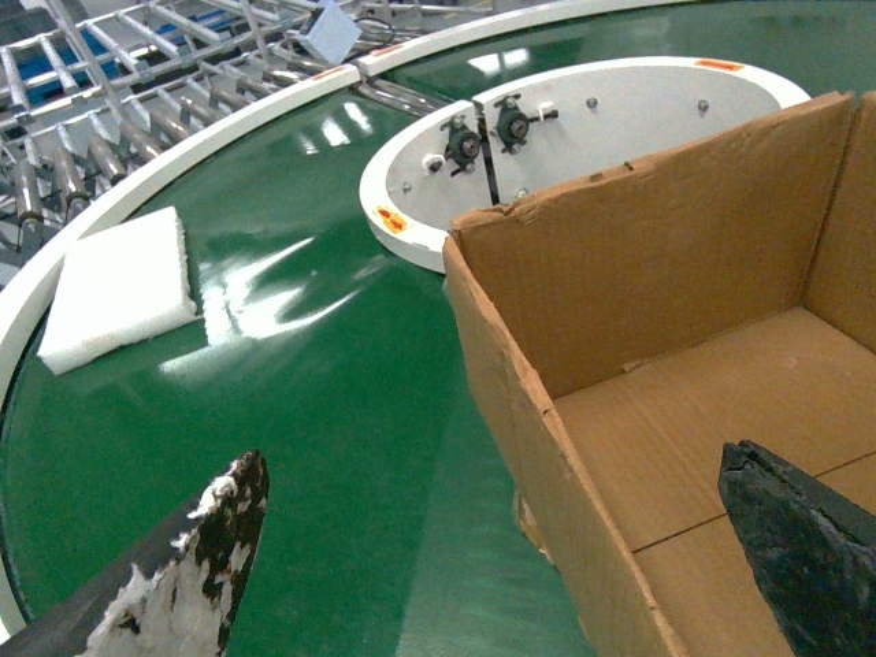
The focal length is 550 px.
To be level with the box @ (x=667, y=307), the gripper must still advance 13 in.
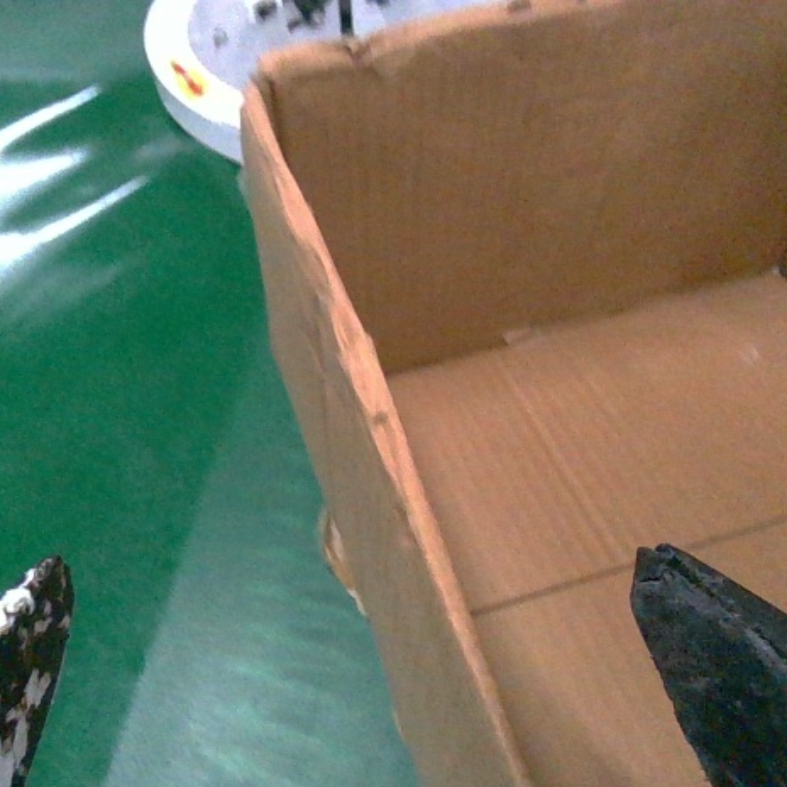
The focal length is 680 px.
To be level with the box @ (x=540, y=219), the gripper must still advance 10 in.
